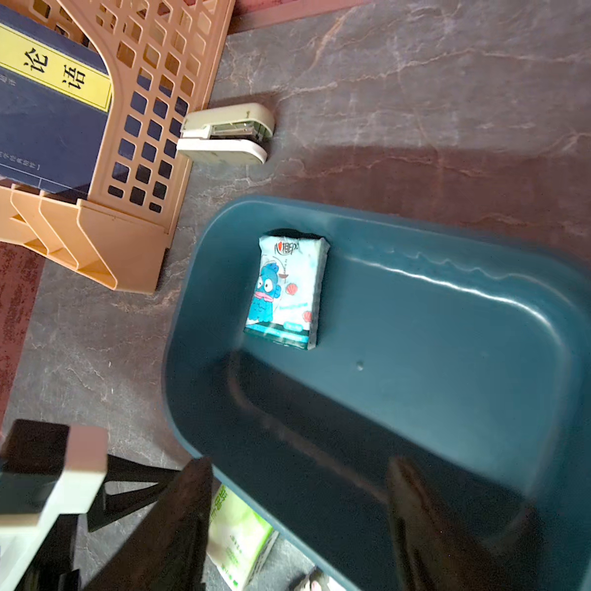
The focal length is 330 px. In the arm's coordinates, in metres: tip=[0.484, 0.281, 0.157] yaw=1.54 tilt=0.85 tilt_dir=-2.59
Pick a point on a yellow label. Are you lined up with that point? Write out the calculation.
Yellow label: at (50, 66)
Where the gripper would land if lowered straight down: (411, 419)
Gap right in the picture ≈ -0.266 m
Gap up in the picture ≈ 0.274 m
Picture right, in the arm's axes = (cos(yaw), sin(yaw)) = (cos(1.54), sin(1.54)) = (0.031, 1.000)
Picture up, in the arm's axes = (-sin(yaw), cos(yaw)) = (-1.000, 0.031)
Move = gap right * picture right + gap up * picture up = -0.266 * (0.031, 1.000) + 0.274 * (-1.000, 0.031) = (-0.282, -0.258) m
Target = tip + move = (0.484, 0.281) + (-0.282, -0.258) = (0.202, 0.023) m
Length of the move = sqrt((-0.282)^2 + (-0.258)^2) = 0.382 m
Lined up (within 0.02 m)? 0.382 >= 0.02, so no
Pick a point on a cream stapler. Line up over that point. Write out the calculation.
Cream stapler: at (227, 132)
Where the gripper would land if lowered straight down: (411, 419)
Gap right in the picture ≈ -0.142 m
Gap up in the picture ≈ 0.225 m
Picture right, in the arm's axes = (cos(yaw), sin(yaw)) = (cos(1.54), sin(1.54)) = (0.031, 1.000)
Picture up, in the arm's axes = (-sin(yaw), cos(yaw)) = (-1.000, 0.031)
Move = gap right * picture right + gap up * picture up = -0.142 * (0.031, 1.000) + 0.225 * (-1.000, 0.031) = (-0.229, -0.135) m
Target = tip + move = (0.484, 0.281) + (-0.229, -0.135) = (0.255, 0.146) m
Length of the move = sqrt((-0.229)^2 + (-0.135)^2) = 0.266 m
Lined up already (within 0.02 m)? 0.266 >= 0.02, so no
